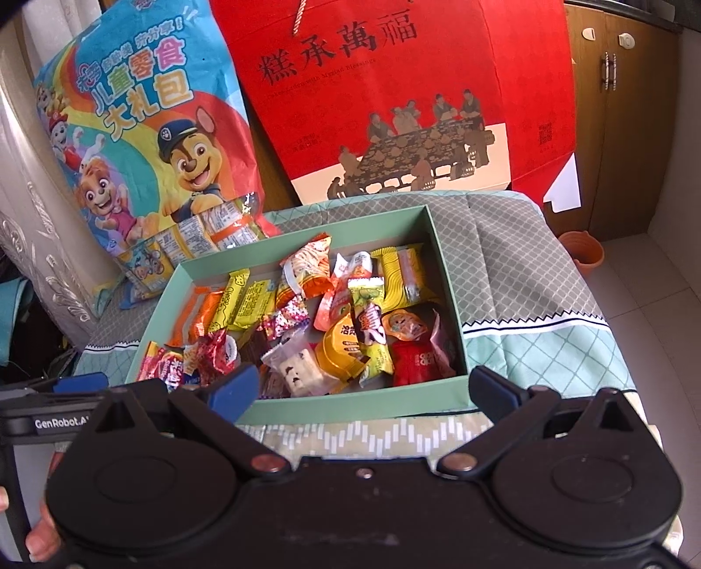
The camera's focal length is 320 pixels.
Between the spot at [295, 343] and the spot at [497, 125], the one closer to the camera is the spot at [295, 343].
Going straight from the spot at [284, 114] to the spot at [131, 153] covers 25.8 cm.
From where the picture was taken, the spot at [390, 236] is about 42.5 cm away.
